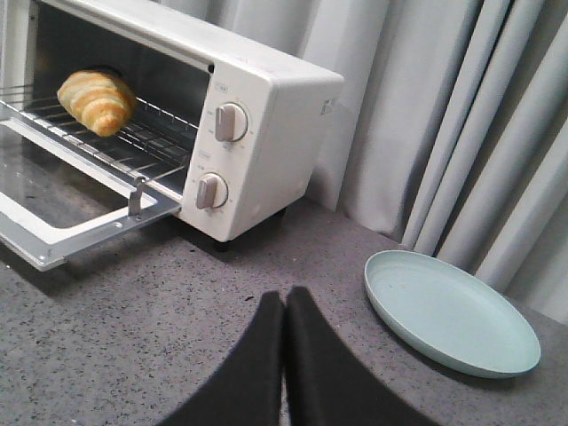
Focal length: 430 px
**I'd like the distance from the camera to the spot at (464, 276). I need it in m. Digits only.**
0.584

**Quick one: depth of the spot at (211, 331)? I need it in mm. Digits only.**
379

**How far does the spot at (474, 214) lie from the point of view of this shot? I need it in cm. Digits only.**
61.3

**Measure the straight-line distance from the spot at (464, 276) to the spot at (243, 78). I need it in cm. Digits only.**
39.3

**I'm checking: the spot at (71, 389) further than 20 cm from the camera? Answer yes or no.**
Yes.

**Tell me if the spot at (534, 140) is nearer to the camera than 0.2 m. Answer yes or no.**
No.

